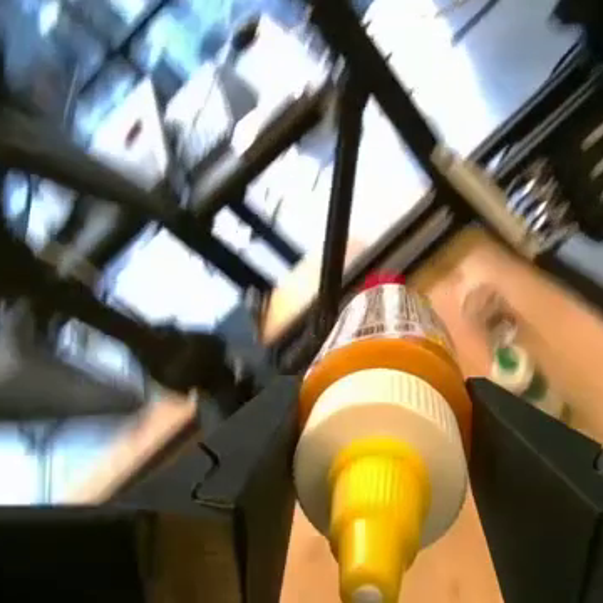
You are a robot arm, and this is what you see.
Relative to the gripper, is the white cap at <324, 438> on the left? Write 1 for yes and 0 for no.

1

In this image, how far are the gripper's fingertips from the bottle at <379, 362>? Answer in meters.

~0.014 meters

